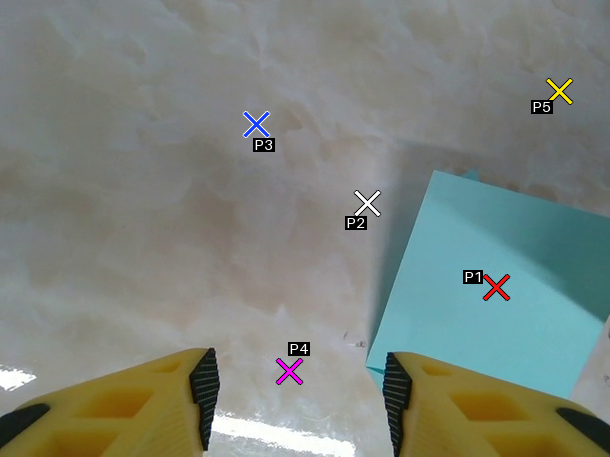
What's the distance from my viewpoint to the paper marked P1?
6.4 in.
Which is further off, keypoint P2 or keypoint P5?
Keypoint P5.
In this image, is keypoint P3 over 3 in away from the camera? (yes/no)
Yes.
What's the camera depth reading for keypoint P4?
6.7 in.
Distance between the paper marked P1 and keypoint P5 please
5.4 in.
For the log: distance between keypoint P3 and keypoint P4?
4.4 in.
